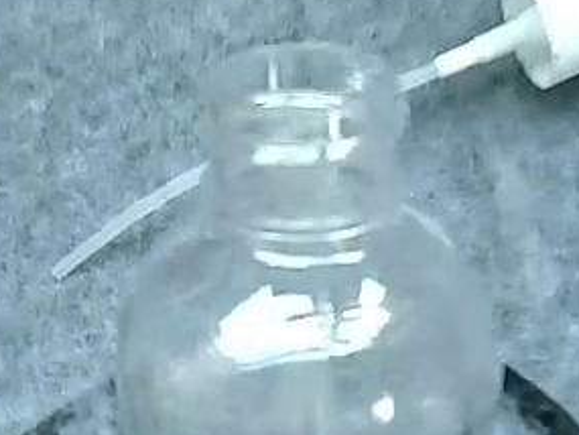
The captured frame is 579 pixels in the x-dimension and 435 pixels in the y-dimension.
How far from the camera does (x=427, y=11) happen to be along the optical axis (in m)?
0.189

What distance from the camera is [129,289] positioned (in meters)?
0.196

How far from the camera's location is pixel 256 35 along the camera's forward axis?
189 mm

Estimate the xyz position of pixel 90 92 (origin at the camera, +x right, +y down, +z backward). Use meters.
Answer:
(-0.042, -0.026, -0.190)

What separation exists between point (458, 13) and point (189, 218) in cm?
6.8

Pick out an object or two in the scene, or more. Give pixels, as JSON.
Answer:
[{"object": "uncapped clear bottle", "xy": [301, 364]}]

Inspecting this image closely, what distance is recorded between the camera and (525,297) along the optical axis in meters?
0.198

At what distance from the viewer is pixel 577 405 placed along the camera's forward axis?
202 millimetres

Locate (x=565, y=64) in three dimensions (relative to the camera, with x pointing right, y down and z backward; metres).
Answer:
(0.050, -0.028, -0.174)

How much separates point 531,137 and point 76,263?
0.098 metres

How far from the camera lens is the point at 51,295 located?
19.6cm

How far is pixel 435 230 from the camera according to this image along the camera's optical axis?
0.196 m

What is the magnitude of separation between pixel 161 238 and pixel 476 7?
79 millimetres

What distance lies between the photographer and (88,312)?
0.196 m

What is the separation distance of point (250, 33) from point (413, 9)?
1.28 inches
